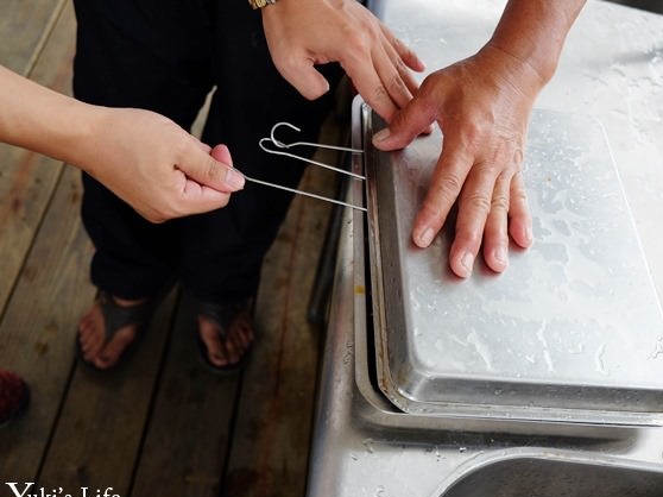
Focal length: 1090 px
the flip flop sandal seen at 115,325 camera depth (centimeters): 169
the stainless steel tray seen at 523,310 depth value (centimeters): 100
distance from camera to the spot at 418,300 (centimeters): 98
